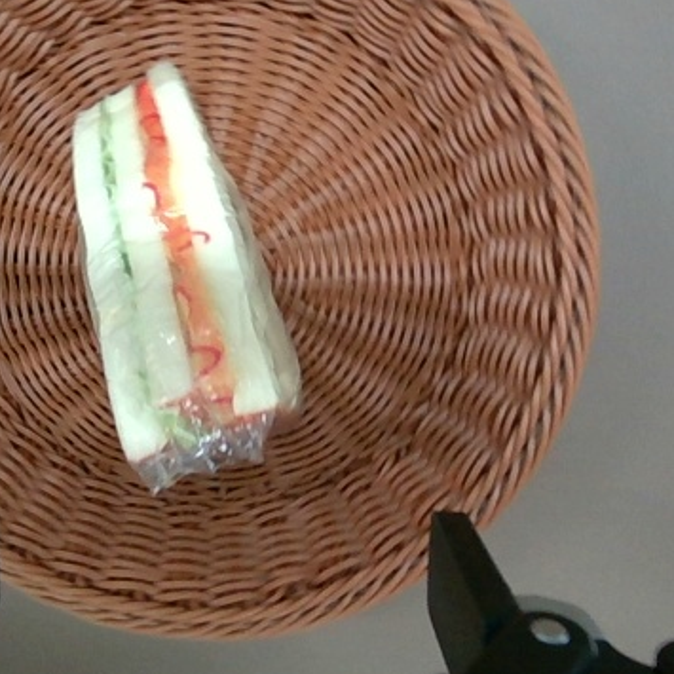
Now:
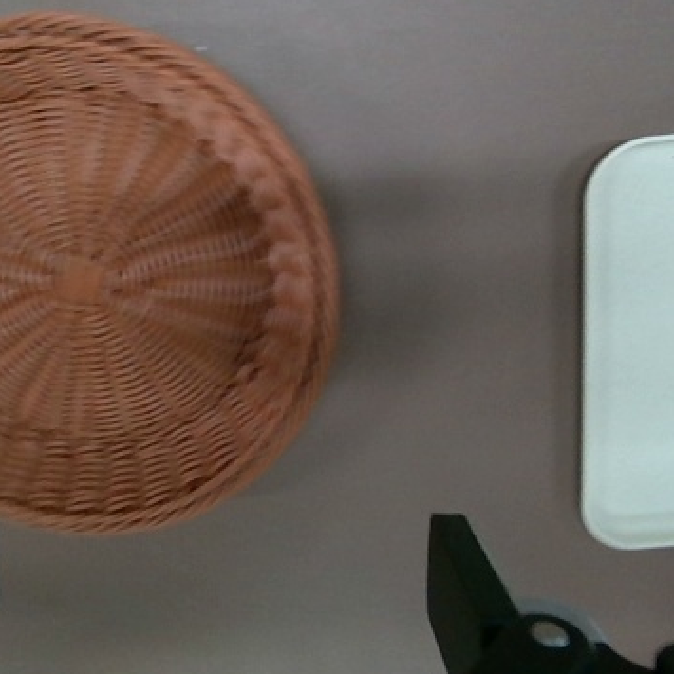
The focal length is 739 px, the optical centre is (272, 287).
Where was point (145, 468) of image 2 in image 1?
[215, 547]
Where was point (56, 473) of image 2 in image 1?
[89, 527]
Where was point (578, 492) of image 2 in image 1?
out of view
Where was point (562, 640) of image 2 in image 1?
on the gripper
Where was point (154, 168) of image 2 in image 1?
[353, 143]
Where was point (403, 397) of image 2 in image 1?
[566, 528]
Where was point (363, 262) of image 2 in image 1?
hidden
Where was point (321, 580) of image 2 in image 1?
out of view
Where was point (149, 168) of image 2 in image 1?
[346, 141]
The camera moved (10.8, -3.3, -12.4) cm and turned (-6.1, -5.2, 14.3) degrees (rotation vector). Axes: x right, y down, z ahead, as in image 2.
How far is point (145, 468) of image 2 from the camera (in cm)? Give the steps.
Match in image 1: (215, 547)
Lens distortion: small
Without the rotation = (215, 547) rotated by (6.1, 5.2, -14.3) degrees = (337, 460)
Disparity in x = 337 - 145 = 192 px
Pixels from centre = 337 - 272 = 65 px
Depth = (focal length * move right - pixels from centre * move ahead) / disparity = (739 * 10.8 - 65 * (-12.4)) / 192 = (7981.2 - (-806)) / 192 = 8787.2 / 192 = 45.8 cm
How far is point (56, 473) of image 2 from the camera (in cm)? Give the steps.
Match in image 1: (89, 527)
Lens distortion: small
Without the rotation = (89, 527) rotated by (6.1, 5.2, -14.3) degrees = (215, 468)
Disparity in x = 215 - 56 = 159 px
Pixels from centre = 215 - 272 = -57 px
Depth = (focal length * move right - pixels from centre * move ahead) / disparity = (739 * 10.8 - (-57) * (-12.4)) / 159 = (7981.2 - 706.8) / 159 = 7274.4 / 159 = 45.8 cm
